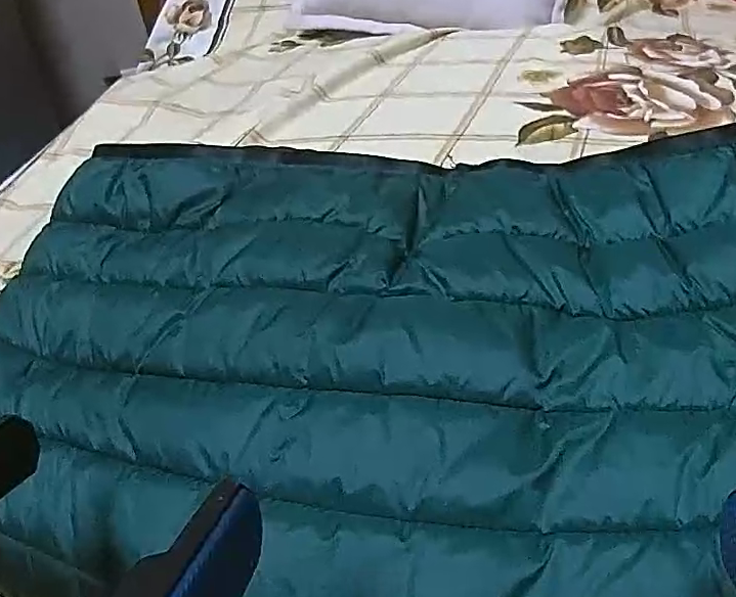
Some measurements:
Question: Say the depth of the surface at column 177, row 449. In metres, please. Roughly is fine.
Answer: around 0.21 m

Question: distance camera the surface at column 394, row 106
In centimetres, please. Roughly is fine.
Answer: around 61 cm

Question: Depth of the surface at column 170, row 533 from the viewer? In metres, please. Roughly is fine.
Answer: around 0.19 m

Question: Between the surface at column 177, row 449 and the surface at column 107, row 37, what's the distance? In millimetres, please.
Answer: around 1675 mm

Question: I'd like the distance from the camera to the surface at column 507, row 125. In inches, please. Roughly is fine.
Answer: around 21 in

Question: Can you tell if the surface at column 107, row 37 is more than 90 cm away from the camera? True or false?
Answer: true

